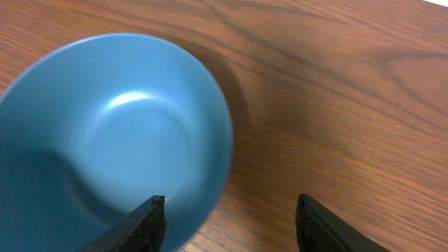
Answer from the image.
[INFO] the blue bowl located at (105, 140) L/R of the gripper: left
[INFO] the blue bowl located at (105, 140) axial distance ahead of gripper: 4.6 in
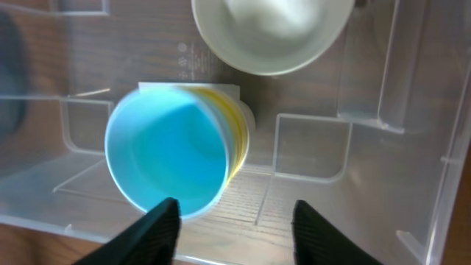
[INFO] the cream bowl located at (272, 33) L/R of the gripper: right
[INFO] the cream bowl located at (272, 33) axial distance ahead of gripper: 7.1 in
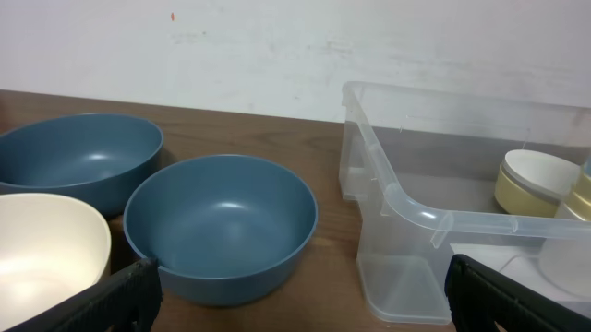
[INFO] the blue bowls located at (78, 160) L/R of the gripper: left
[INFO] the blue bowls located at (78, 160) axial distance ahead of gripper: 11.1 in
